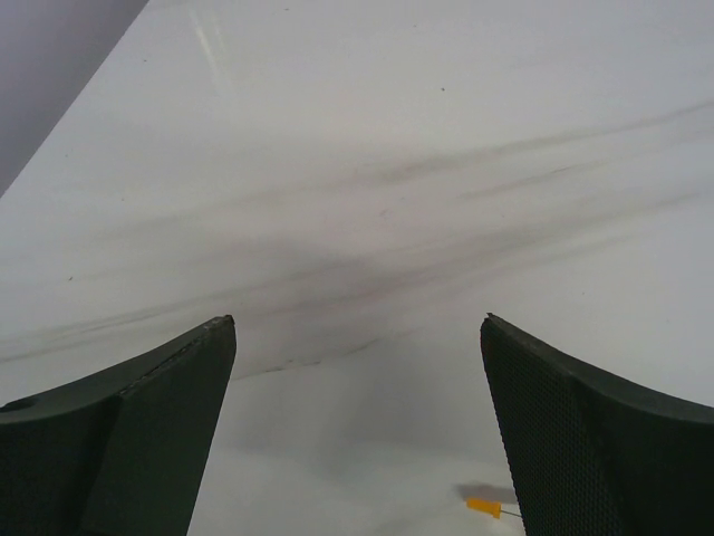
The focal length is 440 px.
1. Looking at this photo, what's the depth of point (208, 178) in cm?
27.1 centimeters
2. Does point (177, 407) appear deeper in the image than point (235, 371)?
No
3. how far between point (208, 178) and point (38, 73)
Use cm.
17.8 centimeters
